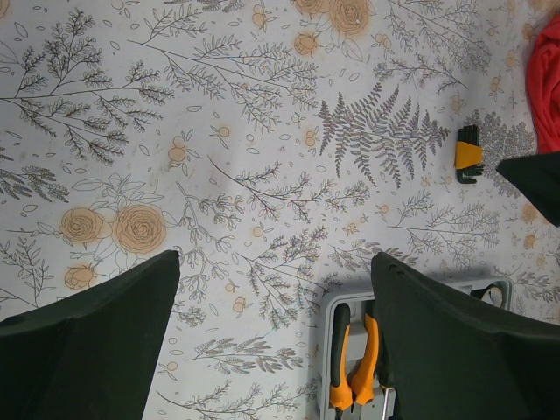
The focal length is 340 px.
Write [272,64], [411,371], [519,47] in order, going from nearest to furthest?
[411,371] → [272,64] → [519,47]

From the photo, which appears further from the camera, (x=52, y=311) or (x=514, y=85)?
(x=514, y=85)

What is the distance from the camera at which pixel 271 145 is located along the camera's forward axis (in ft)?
0.970

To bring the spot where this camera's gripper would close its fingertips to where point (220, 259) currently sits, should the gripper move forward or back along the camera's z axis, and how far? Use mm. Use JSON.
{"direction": "forward", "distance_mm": 142}

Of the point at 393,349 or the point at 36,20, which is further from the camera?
the point at 36,20

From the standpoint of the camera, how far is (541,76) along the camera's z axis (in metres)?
0.380

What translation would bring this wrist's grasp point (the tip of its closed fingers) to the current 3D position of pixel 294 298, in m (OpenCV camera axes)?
(0.016, 0.061, 0.172)

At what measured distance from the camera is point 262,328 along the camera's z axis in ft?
1.026

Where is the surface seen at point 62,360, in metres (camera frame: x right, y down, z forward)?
(-0.045, 0.030, 0.069)

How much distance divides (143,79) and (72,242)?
0.133 metres

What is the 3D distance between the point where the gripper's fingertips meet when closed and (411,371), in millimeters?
70

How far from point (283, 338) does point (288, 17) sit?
0.287 meters

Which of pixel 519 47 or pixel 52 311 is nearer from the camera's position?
pixel 52 311

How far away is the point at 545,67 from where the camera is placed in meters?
0.378

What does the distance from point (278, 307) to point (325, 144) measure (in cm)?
15.7

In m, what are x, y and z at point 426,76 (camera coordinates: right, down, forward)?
(0.148, -0.141, 0.345)

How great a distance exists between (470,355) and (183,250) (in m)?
0.240

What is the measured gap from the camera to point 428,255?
0.374 m

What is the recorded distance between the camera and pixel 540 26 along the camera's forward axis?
1.289 feet

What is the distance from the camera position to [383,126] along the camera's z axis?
334 millimetres

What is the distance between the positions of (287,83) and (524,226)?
1.160 ft

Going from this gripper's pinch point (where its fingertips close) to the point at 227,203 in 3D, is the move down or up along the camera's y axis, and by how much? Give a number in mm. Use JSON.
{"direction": "up", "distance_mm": 28}

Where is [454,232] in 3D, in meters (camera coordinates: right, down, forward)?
(0.196, 0.020, 0.384)

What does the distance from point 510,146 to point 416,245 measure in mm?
173

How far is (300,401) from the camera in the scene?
337mm

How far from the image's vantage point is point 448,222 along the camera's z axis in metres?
0.379

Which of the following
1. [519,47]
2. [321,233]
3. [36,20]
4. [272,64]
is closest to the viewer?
[36,20]
